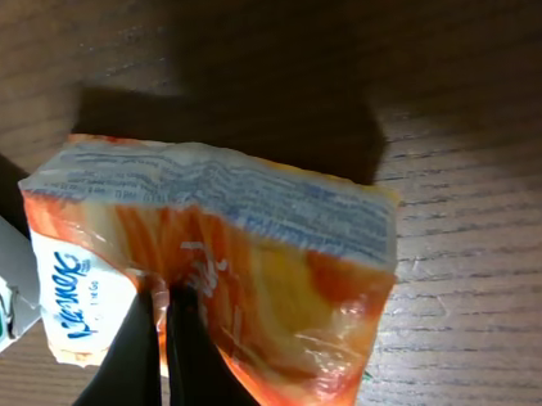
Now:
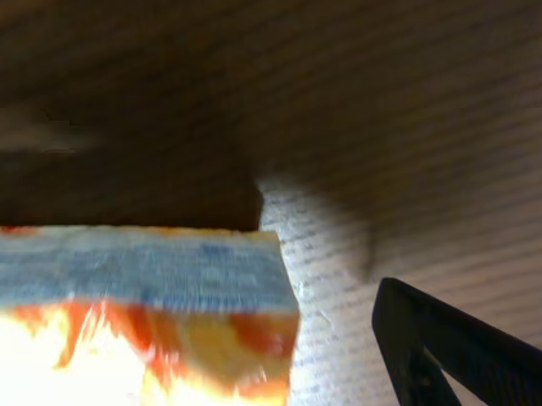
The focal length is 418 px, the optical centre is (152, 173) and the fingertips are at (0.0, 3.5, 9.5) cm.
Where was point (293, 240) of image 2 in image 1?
[417, 205]
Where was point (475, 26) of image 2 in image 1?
out of view
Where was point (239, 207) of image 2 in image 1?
[356, 156]
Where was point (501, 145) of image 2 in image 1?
out of view
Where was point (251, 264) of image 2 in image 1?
[351, 212]
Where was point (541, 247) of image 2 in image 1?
out of view
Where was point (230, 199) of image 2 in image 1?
[347, 145]
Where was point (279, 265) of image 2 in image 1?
[387, 223]
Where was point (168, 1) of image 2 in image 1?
out of view
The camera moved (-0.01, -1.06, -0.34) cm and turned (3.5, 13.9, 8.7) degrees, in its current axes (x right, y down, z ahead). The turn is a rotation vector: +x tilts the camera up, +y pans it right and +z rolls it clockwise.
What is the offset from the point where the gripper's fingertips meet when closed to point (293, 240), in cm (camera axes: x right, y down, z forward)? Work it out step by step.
Same point in image 1: (417, 205)
Lens distortion: small
With the camera's turn undone = (417, 205) rotated by (-3.5, -13.9, -8.7) degrees = (296, 197)
Parallax in y = 197 - 240 = -43 px
Pixels from centre = 197 - 173 = 24 px
Depth = (focal length * move down - pixels from centre * move ahead) / parallax = (418 * (-1.06) - 24 * (-0.34)) / (-43) = (-443.08 - (-8.16)) / (-43) = -434.92 / (-43) = 10.1 cm
Right of the camera = (x - centre x) * depth / focal length = (293 - 152) * 10.1 / 418 = 3.4 cm
Down from the camera = (y - centre y) * depth / focal length = (240 - 173) * 10.1 / 418 = 1.6 cm
From the fingertips = (right, down, depth) - fingertips = (3.4, 1.6, 10.1) - (0.0, 3.5, 9.5) = (3.4, -1.9, 0.6) cm
Between the fingers? maybe
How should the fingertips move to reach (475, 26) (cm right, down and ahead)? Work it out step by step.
Same point in image 1: out of view, so can't triangulate
Depth ≈ 7.8 cm
Right of the camera = (x - centre x) * depth / focal length = (475 - 152) * 7.8 / 418 = 6.0 cm
Down from the camera = (y - centre y) * depth / focal length = (26 - 173) * 7.8 / 418 = -2.7 cm
From the fingertips = (right, down, depth) - fingertips = (6.0, -2.7, 7.8) - (0.0, 3.5, 9.5) = (6.0, -6.2, -1.7) cm
Between the fingers? no
